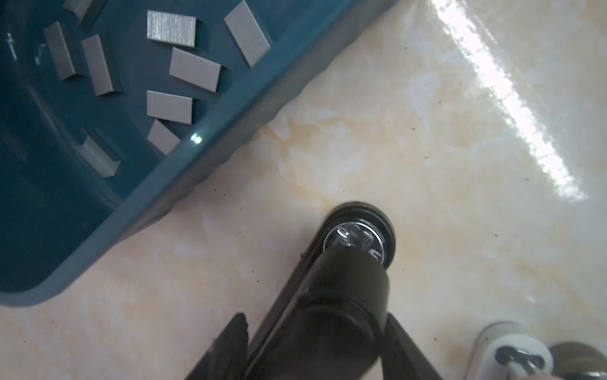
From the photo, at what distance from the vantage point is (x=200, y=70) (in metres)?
0.121

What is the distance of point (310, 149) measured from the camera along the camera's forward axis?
12.3cm

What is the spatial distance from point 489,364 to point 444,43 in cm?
13.7

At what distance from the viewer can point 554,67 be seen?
3.60 inches

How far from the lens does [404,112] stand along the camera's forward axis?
10.8 centimetres

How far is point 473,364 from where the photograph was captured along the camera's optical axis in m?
0.121

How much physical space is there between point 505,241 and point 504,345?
4.5 centimetres

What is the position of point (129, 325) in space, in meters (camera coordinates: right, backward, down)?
(-0.123, -0.182, 0.090)

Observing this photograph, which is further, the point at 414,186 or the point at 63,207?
the point at 63,207

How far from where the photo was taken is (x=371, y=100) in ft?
0.364

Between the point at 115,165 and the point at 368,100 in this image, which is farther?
the point at 115,165

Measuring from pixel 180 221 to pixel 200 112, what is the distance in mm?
63

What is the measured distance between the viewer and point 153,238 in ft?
0.526

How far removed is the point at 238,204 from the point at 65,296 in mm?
167

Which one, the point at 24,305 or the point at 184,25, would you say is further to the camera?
the point at 184,25

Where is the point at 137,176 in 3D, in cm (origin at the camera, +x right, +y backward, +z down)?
(-9.8, -15.0, -0.8)

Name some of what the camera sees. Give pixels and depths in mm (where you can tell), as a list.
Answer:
- marbled desk (465, 194): 108 mm
- staples (170, 28): 121 mm
- teal tray (236, 126)
- black stapler (335, 309)

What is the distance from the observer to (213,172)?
0.140 metres
